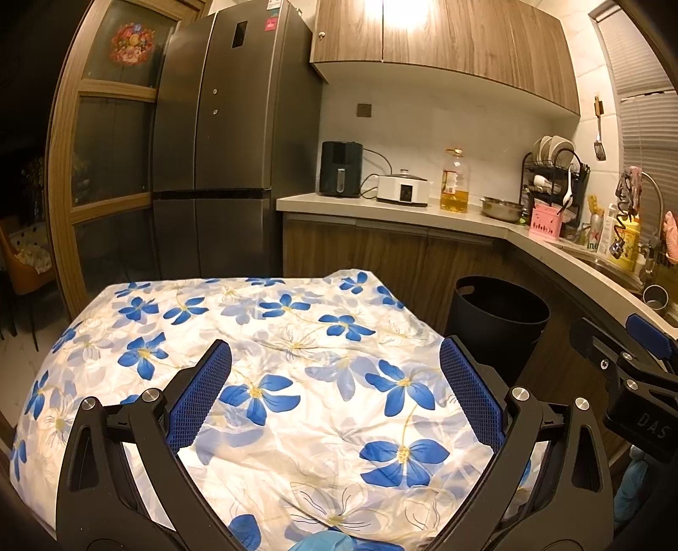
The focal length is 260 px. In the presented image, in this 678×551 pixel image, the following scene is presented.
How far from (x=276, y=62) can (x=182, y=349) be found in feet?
3.425

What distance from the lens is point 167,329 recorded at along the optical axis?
1.224 feet

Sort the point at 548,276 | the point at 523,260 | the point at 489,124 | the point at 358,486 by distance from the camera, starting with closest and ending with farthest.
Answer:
the point at 358,486 → the point at 548,276 → the point at 523,260 → the point at 489,124

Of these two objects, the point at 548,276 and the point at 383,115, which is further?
the point at 383,115

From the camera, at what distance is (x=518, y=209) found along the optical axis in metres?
1.118

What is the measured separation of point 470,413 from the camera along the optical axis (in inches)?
3.04

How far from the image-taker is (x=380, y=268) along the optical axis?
3.515 ft

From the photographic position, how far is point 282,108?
912 mm

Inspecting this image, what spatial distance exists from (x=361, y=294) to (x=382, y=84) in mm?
1362

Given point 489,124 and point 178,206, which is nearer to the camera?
point 178,206

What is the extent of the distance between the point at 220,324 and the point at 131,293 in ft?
0.955

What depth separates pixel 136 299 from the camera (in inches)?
17.68

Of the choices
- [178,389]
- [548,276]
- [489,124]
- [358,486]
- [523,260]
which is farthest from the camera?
[489,124]

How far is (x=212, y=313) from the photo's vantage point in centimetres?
44.4

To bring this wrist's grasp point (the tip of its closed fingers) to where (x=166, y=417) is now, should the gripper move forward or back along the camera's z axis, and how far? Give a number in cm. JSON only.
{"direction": "back", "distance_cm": 7.2}

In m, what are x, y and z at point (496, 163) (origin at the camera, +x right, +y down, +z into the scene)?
(0.991, -0.659, 1.268)

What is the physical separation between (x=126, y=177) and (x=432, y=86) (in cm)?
176.8

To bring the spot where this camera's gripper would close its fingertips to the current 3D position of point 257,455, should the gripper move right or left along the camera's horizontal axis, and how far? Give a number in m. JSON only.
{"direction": "left", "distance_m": 0.080}

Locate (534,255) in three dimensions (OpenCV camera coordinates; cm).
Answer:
(62.8, -4.7, 63.7)

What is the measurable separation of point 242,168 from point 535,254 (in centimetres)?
109.3

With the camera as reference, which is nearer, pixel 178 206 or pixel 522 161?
pixel 178 206

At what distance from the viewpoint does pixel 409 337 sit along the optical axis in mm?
446

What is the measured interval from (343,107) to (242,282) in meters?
1.311

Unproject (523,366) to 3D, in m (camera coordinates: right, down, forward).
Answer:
(0.382, 0.196, 0.395)

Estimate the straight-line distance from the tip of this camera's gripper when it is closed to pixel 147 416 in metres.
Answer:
0.097

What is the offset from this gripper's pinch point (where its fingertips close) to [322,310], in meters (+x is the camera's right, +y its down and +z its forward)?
(-0.026, 0.045, 0.376)

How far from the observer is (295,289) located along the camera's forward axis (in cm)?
59.6
